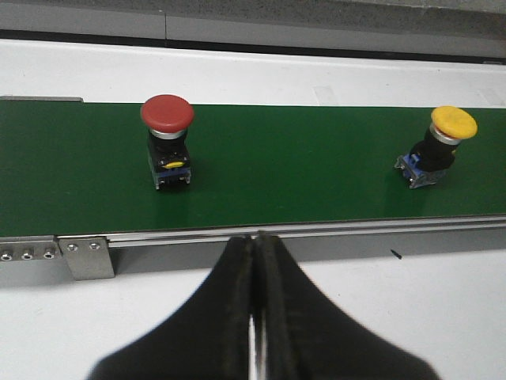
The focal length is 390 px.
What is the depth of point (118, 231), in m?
0.30
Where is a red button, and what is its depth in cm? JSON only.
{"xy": [168, 114], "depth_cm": 27.9}
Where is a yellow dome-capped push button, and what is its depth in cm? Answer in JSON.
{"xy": [452, 120], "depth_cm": 31.7}
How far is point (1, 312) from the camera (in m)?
0.31
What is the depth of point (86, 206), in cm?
30.8
